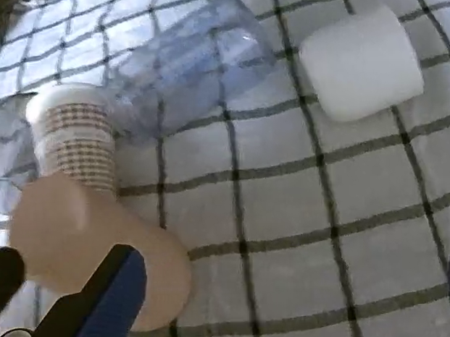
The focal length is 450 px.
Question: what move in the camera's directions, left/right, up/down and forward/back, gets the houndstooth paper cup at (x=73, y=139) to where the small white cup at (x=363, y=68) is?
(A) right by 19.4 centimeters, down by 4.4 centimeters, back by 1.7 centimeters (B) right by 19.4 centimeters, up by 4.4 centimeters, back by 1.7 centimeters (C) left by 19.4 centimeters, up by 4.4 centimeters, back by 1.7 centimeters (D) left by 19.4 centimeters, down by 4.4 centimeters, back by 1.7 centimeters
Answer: B

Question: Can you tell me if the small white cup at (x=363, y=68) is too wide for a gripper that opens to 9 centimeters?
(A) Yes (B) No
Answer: B

